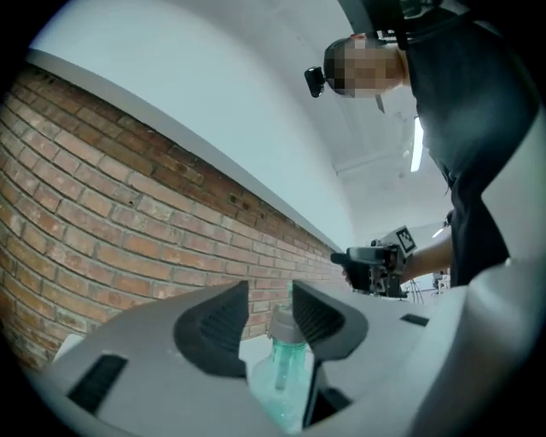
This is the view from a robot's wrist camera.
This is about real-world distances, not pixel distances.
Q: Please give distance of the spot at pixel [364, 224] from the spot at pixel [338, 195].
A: ~2.02 m
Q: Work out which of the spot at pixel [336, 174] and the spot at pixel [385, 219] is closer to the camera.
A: the spot at pixel [336, 174]
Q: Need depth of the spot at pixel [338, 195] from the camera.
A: ~1.81 m
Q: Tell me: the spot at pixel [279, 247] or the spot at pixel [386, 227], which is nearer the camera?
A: the spot at pixel [279, 247]
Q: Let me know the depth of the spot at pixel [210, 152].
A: ~0.39 m
